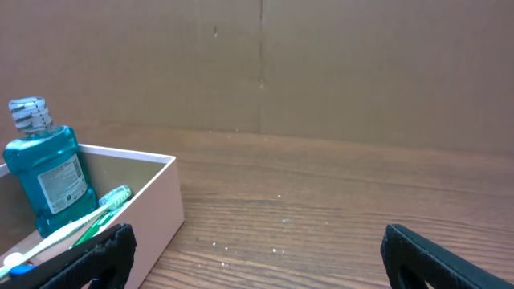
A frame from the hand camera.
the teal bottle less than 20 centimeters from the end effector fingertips no
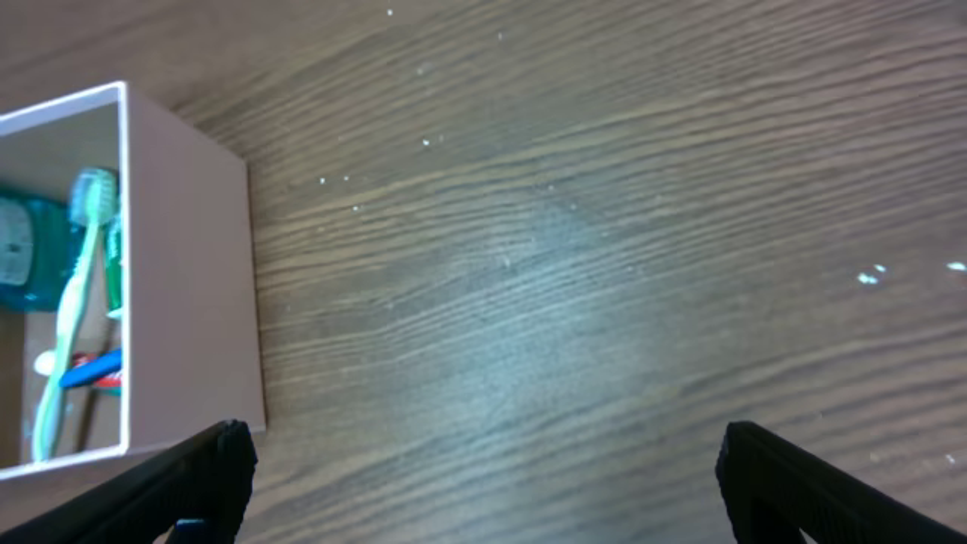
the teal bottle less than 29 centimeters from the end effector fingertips no
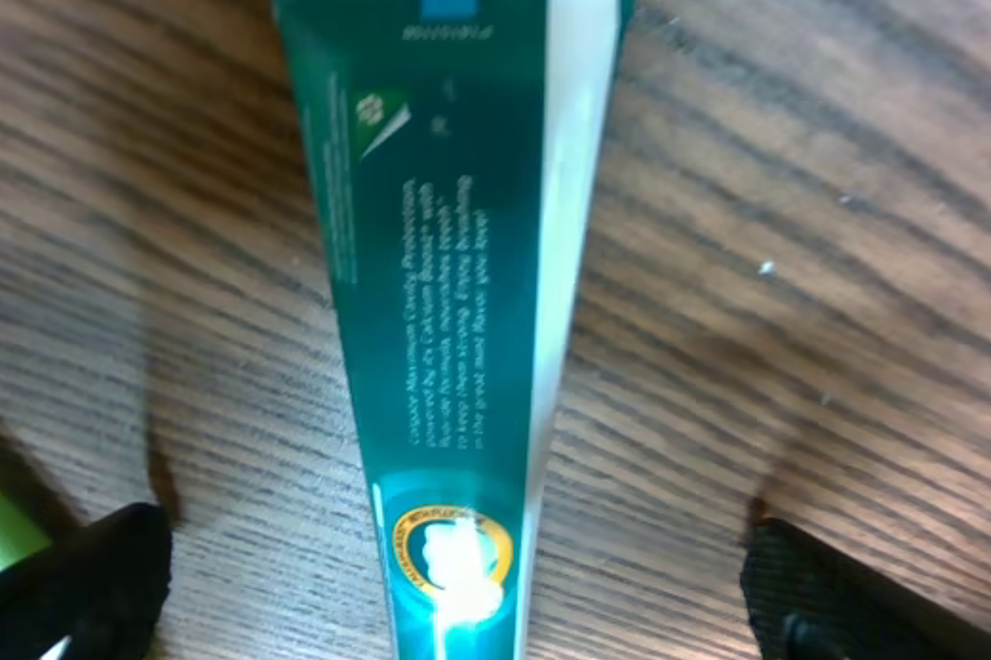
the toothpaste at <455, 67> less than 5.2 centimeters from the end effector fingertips no
